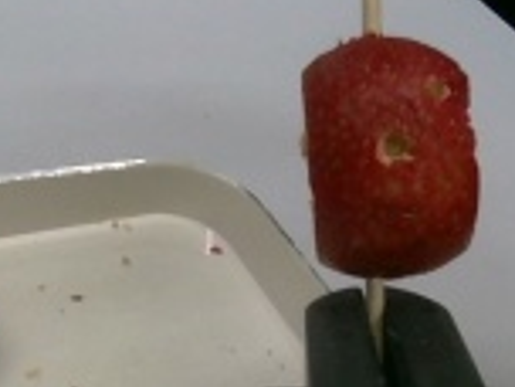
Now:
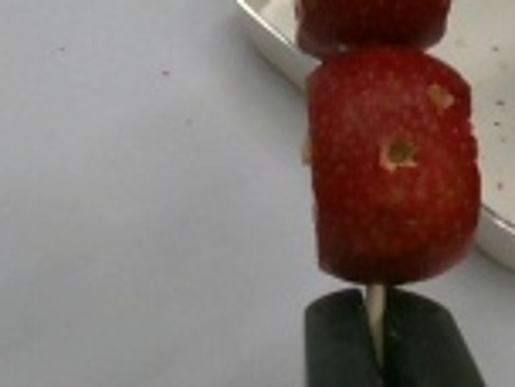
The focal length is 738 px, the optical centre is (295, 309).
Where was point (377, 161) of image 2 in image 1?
moved
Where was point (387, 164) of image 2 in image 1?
moved
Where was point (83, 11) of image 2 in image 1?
out of view
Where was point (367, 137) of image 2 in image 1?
moved
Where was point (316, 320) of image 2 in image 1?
on the gripper
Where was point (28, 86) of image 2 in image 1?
out of view
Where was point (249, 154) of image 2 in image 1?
out of view
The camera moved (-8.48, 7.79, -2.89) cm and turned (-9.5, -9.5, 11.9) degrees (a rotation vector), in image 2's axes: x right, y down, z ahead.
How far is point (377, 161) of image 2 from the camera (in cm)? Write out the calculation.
Match in image 1: it moved, so can't triangulate
Depth by eye ≈ 7.9 cm
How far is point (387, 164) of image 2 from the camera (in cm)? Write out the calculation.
Match in image 1: it moved, so can't triangulate
Depth by eye ≈ 7.9 cm
